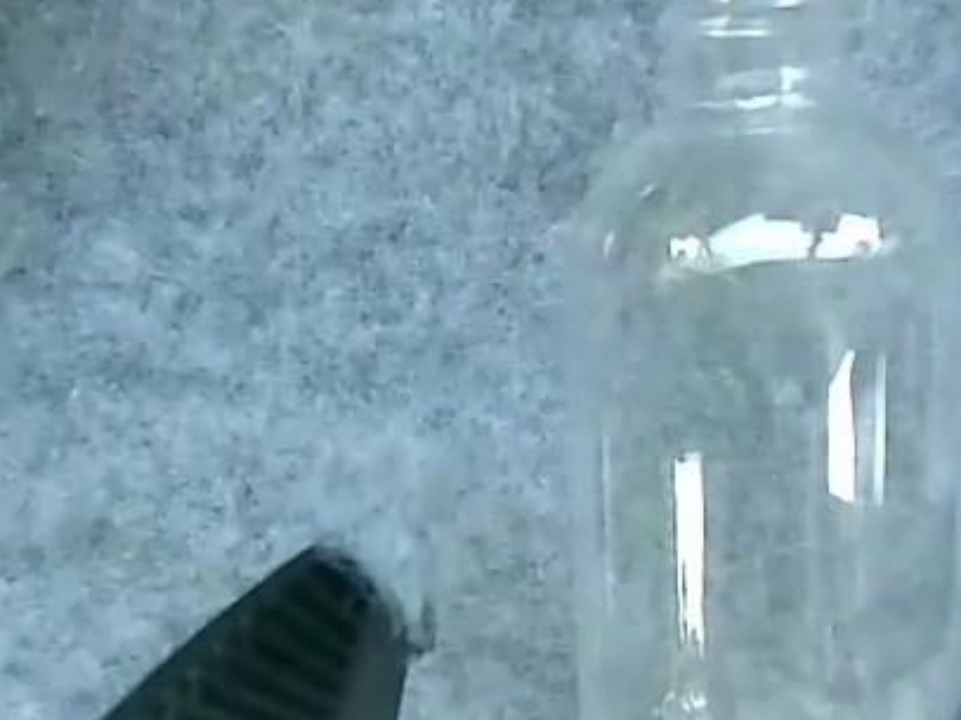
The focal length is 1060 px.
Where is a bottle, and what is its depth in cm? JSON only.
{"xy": [763, 360], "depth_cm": 14.0}
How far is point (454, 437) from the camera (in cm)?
14.5
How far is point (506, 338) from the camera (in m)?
0.141
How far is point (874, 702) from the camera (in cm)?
14.4
